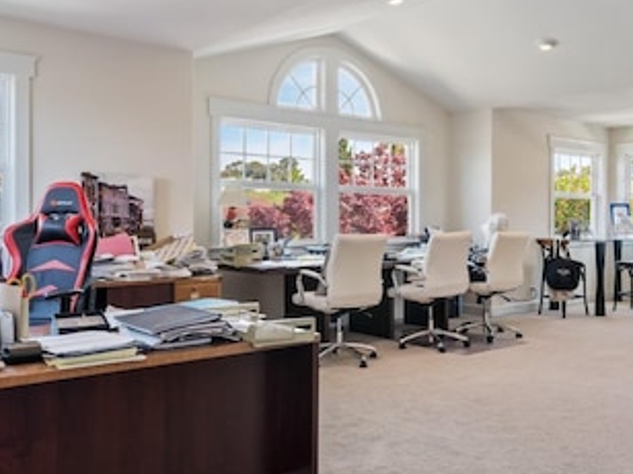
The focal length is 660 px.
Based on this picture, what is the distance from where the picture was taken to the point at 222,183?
19.0ft

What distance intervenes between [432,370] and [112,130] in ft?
9.13

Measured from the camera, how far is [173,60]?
4.80 meters

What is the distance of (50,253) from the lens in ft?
11.1

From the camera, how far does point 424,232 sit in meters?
7.19

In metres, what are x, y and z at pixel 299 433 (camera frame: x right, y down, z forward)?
(-0.05, 0.65, 2.25)

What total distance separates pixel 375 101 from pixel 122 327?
5.26 metres

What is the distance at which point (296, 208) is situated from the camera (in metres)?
6.33

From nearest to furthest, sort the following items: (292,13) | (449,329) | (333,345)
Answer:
(292,13)
(333,345)
(449,329)

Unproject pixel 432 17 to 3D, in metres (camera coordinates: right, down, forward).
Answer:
(1.04, -1.97, 5.74)

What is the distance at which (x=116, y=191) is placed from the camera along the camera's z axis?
180 inches

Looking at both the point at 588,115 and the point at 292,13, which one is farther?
the point at 588,115

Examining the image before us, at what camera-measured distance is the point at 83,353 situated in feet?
5.70

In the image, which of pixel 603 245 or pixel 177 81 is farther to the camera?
pixel 603 245

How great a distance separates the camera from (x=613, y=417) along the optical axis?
11.7ft

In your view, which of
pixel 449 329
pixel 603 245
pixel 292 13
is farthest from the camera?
pixel 603 245

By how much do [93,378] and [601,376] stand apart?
12.0 ft

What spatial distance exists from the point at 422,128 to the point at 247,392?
551 cm

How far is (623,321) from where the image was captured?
6.83m

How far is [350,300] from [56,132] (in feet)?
7.65

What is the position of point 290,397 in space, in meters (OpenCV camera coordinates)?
(-0.08, 0.53, 2.26)

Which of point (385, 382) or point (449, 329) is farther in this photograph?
point (449, 329)

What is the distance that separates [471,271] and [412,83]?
225 cm
